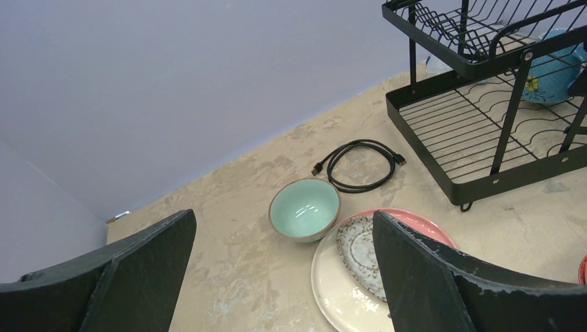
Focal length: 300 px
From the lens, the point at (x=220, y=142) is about 71.7 centimetres away.
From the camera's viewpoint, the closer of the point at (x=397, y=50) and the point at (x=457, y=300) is the point at (x=457, y=300).
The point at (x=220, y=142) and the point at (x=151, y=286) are 63.6 centimetres apart.
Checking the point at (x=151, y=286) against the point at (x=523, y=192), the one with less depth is the point at (x=151, y=286).
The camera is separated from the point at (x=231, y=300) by 47.0 centimetres.
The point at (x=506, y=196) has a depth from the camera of 45.8 centimetres.
